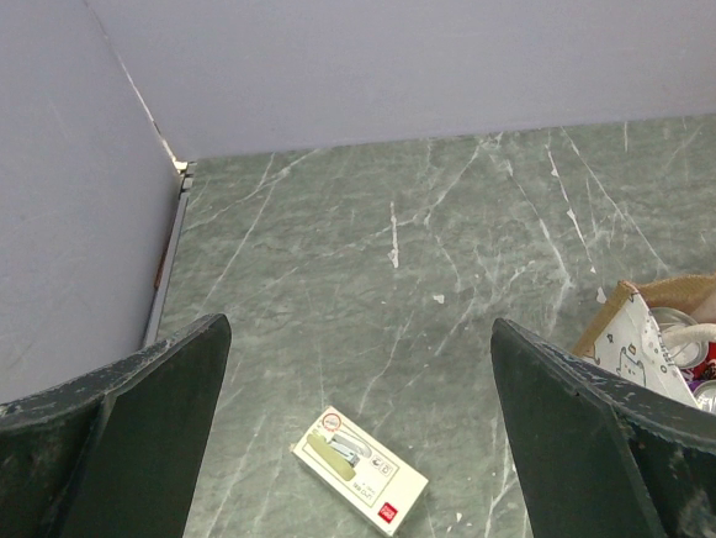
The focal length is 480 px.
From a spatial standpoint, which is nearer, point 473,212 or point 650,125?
point 473,212

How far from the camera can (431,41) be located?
58.5 centimetres

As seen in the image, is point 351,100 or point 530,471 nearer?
point 530,471

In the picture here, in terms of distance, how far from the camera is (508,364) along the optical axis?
124 millimetres

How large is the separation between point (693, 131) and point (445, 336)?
47.9 centimetres

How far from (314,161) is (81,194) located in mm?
308

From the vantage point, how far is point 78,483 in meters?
0.073

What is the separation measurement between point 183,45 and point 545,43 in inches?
17.47

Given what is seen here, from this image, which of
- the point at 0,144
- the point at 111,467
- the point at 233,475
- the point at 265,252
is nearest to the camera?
the point at 111,467

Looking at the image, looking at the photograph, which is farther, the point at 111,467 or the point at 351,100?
the point at 351,100

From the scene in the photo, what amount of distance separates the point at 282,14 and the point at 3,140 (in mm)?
320

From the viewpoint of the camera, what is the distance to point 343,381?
0.500 meters

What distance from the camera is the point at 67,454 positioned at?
0.071 meters

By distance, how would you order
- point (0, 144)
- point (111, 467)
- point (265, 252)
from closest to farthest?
point (111, 467), point (0, 144), point (265, 252)

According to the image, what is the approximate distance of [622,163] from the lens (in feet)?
2.092

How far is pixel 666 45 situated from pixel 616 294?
1.399 feet

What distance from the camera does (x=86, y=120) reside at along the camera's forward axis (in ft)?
1.671

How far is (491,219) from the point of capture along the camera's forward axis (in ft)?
1.979

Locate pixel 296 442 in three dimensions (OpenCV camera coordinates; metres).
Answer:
(-0.060, 0.168, 0.469)

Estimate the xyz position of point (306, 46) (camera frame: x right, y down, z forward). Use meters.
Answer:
(-0.063, -0.271, 0.585)

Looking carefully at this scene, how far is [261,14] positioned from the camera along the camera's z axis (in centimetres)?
55.2

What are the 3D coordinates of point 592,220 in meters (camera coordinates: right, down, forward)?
(0.289, -0.060, 0.589)

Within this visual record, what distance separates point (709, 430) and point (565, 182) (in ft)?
2.025
